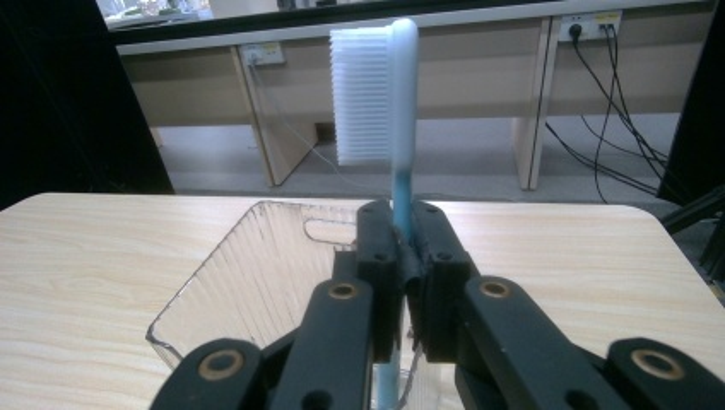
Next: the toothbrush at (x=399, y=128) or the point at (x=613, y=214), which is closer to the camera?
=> The toothbrush at (x=399, y=128).
